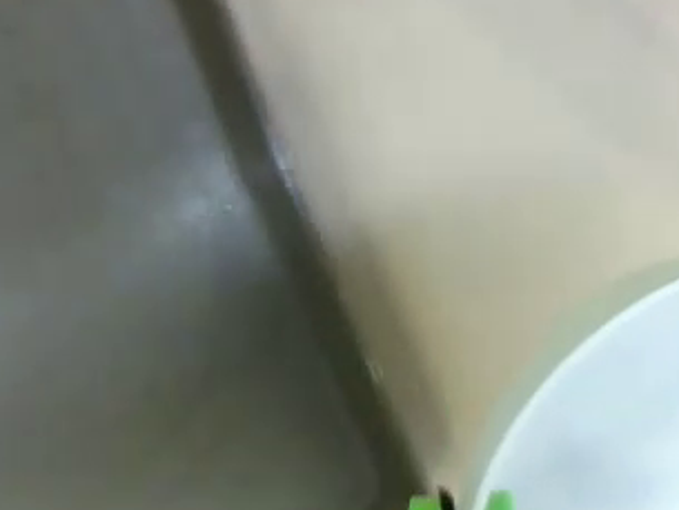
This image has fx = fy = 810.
> What depth does the camera see the surface at 377,350 at in centimetres?
approximately 32.9 cm
> What's the camera depth reading for the surface at 435,85 in centimetres?
approximately 31.8 cm
> How far from the camera would you say the surface at 466,132 is in centimetres?
approximately 32.3 cm
